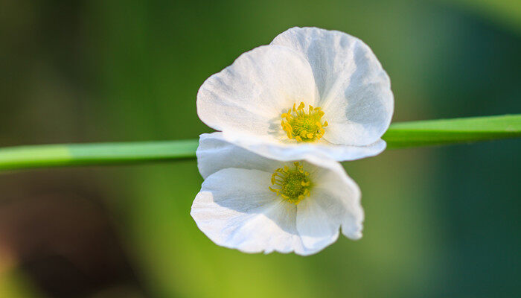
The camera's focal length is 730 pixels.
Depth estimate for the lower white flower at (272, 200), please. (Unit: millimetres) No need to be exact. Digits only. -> 116
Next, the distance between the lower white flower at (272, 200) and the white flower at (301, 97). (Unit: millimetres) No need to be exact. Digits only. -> 17
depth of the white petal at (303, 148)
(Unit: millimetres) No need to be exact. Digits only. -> 103
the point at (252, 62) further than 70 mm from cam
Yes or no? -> yes
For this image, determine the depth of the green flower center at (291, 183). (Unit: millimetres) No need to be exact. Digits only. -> 115
